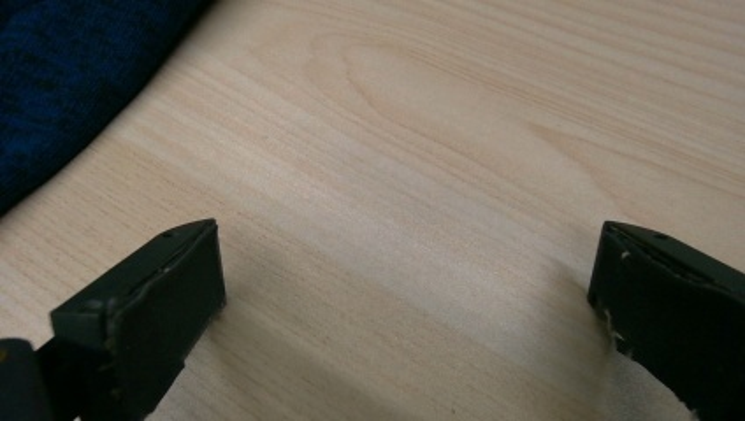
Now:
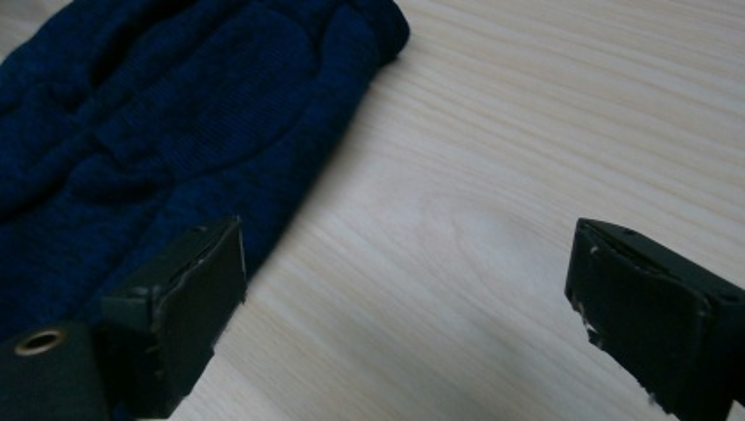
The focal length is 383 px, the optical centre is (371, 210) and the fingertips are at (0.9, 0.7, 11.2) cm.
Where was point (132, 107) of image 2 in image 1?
out of view
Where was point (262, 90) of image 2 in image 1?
out of view
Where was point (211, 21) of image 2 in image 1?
out of view
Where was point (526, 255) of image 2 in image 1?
[419, 82]
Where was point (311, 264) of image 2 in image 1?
[187, 102]
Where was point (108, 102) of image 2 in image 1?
out of view
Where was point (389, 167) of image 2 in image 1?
[277, 14]
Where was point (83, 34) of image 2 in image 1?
out of view
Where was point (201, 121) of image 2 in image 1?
out of view
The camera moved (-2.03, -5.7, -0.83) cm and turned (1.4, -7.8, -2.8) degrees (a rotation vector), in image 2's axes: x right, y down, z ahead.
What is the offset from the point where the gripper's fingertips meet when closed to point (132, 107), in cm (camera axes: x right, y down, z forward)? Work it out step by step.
Match in image 1: out of view, so can't triangulate
Depth by eye ~ 18.6 cm
Right of the camera = (x - centre x) * depth / focal length = (132 - 371) * 18.6 / 383 = -11.6 cm
Down from the camera = (y - centre y) * depth / focal length = (107 - 210) * 18.6 / 383 = -5.0 cm
Offset = (right, down, depth) - fingertips = (-11.6, -5.0, 18.6) - (0.9, 0.7, 11.2) = (-12.5, -5.7, 7.4) cm
If I closed now, would that point be between the fingertips? no
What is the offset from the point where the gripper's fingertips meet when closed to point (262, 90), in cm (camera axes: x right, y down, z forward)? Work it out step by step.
Match in image 1: out of view, so can't triangulate
Depth by eye ~ 18.2 cm
Right of the camera = (x - centre x) * depth / focal length = (262 - 371) * 18.2 / 383 = -5.2 cm
Down from the camera = (y - centre y) * depth / focal length = (90 - 210) * 18.2 / 383 = -5.7 cm
Offset = (right, down, depth) - fingertips = (-5.2, -5.7, 18.2) - (0.9, 0.7, 11.2) = (-6.1, -6.4, 7.0) cm
If I closed now, would that point be between the fingertips? no
